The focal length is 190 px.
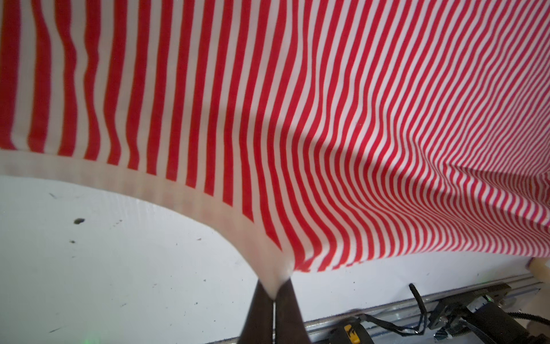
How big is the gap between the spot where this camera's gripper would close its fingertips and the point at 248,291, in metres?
0.13

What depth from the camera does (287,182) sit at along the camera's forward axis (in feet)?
0.44

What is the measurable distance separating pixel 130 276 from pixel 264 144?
15.0 cm

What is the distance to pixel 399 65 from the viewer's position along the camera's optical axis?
0.454 ft

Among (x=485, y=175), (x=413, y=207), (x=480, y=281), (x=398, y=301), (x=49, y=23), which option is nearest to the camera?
(x=49, y=23)

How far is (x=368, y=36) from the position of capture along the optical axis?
0.409 feet

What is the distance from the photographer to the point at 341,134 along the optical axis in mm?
144

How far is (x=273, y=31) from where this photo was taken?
0.11 metres

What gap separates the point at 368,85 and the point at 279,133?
2.85 inches

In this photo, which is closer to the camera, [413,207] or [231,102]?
[231,102]

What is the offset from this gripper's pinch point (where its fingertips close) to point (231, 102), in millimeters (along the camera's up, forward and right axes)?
(91, 24, -26)

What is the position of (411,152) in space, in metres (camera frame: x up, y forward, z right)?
(0.015, 0.166, 0.119)

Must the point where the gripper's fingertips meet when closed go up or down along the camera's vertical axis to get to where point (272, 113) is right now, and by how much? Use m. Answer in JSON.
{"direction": "up", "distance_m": 0.086}

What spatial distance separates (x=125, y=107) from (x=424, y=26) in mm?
196

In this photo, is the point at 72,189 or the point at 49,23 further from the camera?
the point at 72,189

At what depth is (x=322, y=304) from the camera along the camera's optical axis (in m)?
0.25

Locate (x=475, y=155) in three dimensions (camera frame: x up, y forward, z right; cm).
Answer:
(1.5, 18.9, 19.8)

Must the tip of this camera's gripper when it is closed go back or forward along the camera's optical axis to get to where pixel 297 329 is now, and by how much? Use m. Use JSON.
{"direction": "back", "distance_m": 0.034}

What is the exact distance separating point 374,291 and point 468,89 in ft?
0.80

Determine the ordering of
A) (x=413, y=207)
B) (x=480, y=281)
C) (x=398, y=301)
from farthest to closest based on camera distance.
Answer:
1. (x=480, y=281)
2. (x=398, y=301)
3. (x=413, y=207)

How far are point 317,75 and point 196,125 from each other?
8.3cm

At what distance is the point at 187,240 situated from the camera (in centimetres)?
15.6

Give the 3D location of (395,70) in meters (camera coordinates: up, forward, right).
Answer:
(0.069, 0.139, 0.088)

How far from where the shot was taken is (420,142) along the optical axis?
17.0cm

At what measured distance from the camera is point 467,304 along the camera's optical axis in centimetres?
35.0

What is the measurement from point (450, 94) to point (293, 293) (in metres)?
0.19
